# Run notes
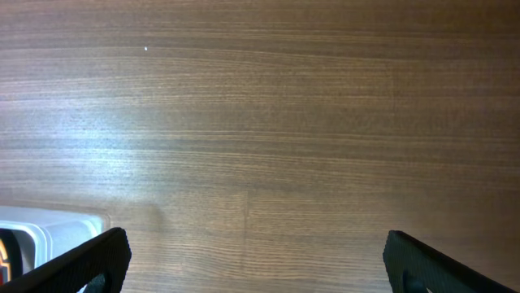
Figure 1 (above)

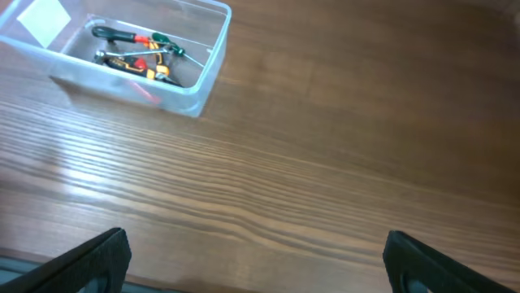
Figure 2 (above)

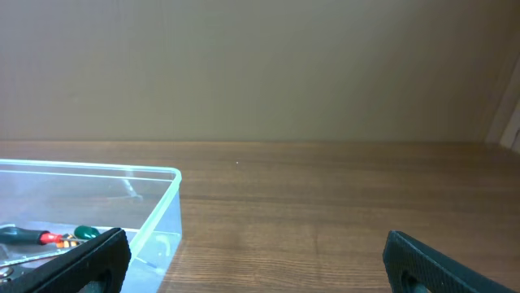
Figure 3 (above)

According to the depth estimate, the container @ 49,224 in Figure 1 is 33 centimeters from the camera.
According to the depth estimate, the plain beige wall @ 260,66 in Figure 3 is 56 centimeters from the camera.
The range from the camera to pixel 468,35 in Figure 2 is 61 centimeters.
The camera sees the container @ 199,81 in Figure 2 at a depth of 38 centimeters.
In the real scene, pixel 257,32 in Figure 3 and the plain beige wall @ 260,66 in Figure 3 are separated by 7 centimeters, point to point.
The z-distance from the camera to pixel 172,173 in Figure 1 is 32 centimeters.
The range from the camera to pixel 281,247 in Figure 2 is 39 centimeters.
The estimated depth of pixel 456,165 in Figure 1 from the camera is 29 centimeters.
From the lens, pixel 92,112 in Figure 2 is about 44 centimeters away.
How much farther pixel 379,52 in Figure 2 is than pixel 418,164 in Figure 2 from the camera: 10 centimeters.
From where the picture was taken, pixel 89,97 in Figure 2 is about 45 centimeters away.
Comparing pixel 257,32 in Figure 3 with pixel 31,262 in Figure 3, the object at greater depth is pixel 257,32 in Figure 3.
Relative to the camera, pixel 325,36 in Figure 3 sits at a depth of 53 centimeters.
